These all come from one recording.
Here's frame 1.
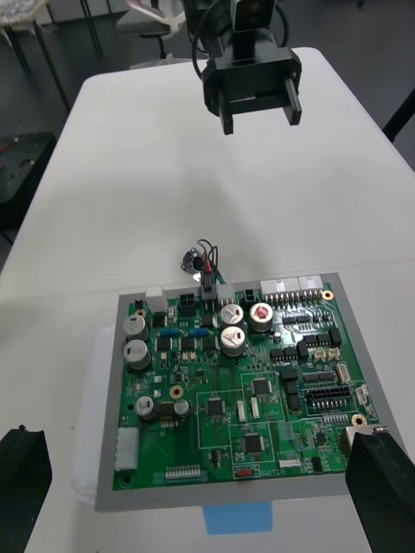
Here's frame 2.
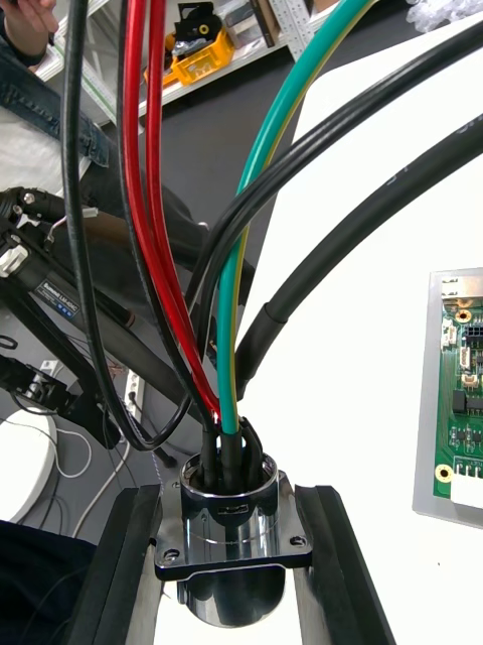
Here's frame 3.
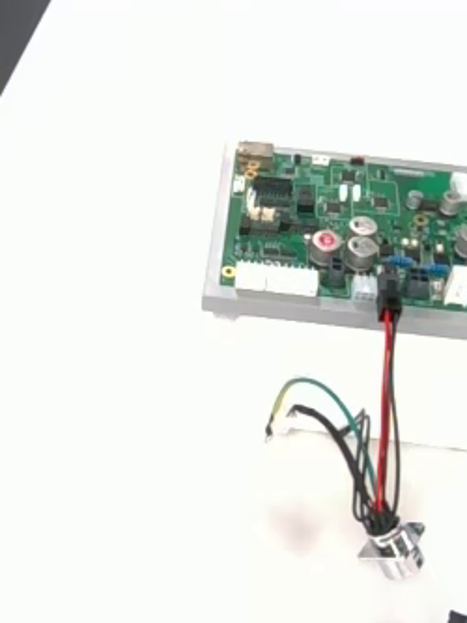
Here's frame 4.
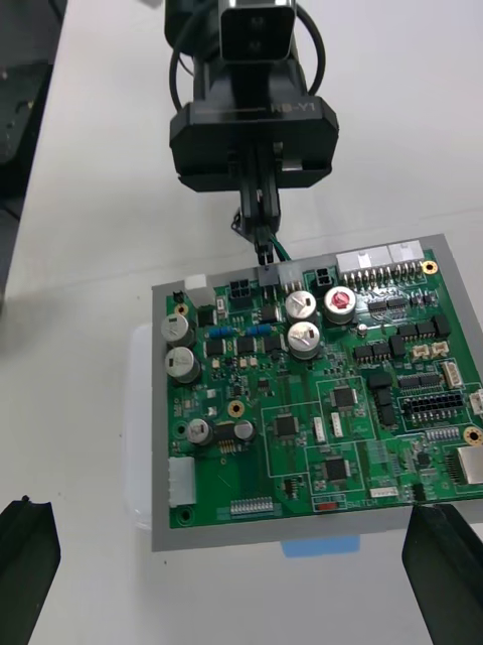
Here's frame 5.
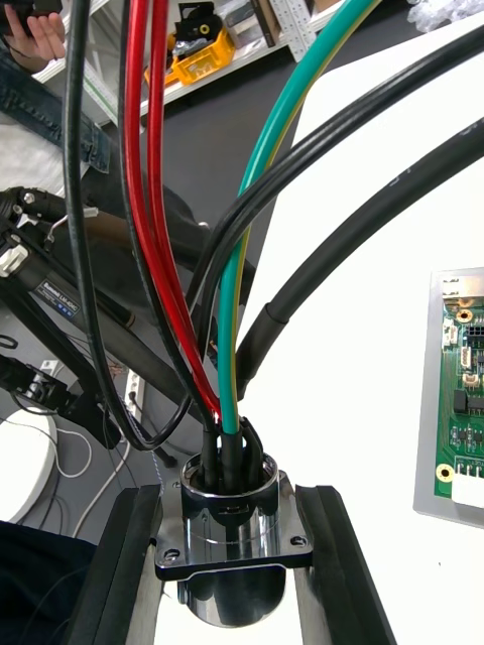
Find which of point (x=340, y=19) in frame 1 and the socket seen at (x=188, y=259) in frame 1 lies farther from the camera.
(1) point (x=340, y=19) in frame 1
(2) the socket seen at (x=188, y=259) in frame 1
1
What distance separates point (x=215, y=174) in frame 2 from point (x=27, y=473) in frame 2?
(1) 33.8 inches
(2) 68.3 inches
2
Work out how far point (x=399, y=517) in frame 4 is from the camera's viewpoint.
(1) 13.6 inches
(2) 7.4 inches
2
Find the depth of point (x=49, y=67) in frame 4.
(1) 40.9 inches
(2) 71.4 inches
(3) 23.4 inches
2
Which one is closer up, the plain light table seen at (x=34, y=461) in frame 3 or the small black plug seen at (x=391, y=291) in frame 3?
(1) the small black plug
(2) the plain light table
1
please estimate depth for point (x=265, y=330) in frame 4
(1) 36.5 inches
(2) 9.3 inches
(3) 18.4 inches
2
